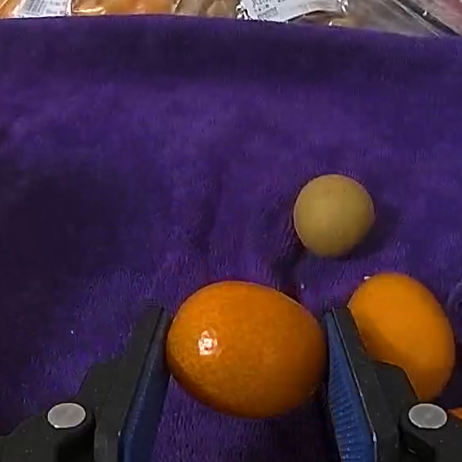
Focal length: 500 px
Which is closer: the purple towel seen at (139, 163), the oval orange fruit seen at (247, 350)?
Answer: the oval orange fruit
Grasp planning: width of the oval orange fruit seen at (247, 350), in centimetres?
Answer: about 3.5 cm
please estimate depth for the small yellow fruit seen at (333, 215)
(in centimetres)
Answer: about 15.7 cm
